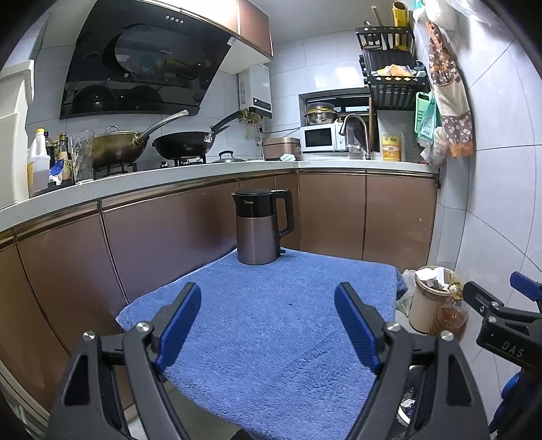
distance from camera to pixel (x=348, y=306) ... 9.7 centimetres.
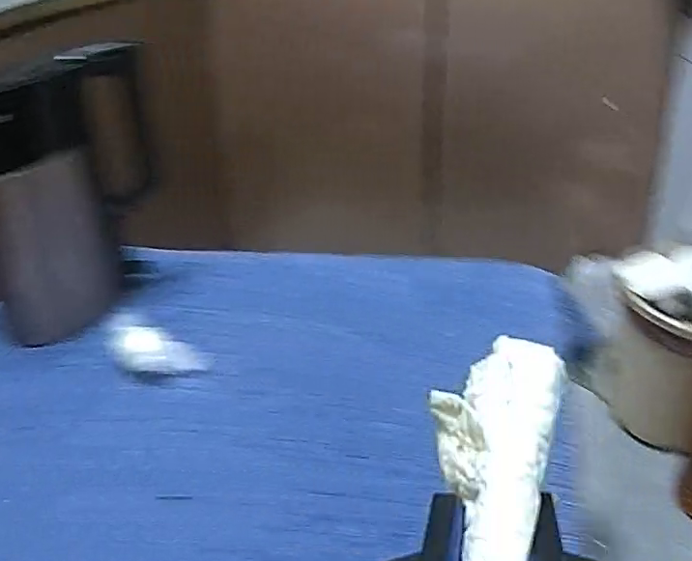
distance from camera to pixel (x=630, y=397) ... 88.9 centimetres.
